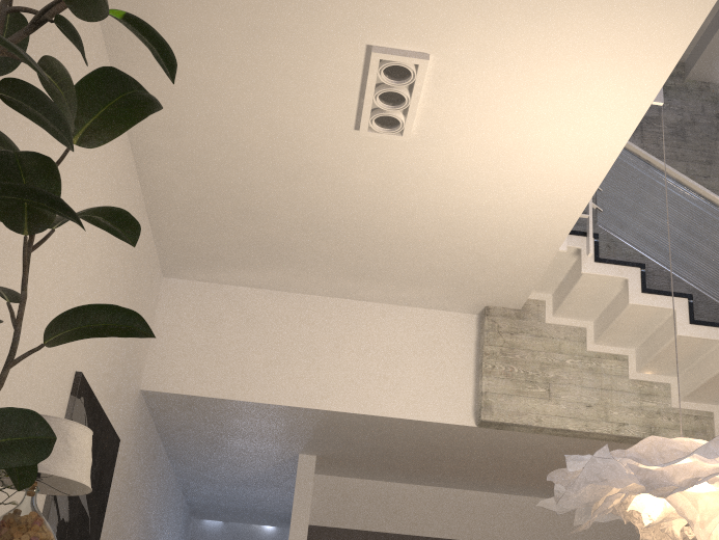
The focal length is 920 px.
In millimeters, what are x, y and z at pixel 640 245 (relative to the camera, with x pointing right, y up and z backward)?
(1743, 151, -5637)

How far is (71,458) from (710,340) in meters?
4.01

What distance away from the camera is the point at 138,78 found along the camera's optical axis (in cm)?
439

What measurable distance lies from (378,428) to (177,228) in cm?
196

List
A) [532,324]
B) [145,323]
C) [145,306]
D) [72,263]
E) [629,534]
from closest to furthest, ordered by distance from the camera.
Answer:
[145,323], [72,263], [145,306], [532,324], [629,534]

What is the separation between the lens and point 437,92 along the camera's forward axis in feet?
14.0

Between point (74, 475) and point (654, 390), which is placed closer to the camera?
point (74, 475)

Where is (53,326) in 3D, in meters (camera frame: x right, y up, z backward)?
(-0.54, -0.10, -1.65)

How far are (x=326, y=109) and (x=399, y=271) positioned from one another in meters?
1.77

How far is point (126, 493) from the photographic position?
601cm

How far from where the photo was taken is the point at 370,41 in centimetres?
398

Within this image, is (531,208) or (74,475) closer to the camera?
(74,475)

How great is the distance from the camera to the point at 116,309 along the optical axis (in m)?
1.67

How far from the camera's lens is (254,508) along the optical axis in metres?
9.41

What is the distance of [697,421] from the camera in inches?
241

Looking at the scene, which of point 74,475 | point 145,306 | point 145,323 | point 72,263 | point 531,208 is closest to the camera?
point 145,323

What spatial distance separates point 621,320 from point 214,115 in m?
2.94

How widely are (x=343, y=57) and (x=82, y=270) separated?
1.54 meters

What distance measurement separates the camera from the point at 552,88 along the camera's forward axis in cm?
415

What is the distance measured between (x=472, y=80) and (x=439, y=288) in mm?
2245

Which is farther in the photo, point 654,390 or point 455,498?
point 455,498

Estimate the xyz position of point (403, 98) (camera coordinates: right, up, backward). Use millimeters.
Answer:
(204, 801, -4296)

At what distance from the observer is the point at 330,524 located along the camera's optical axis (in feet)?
25.1
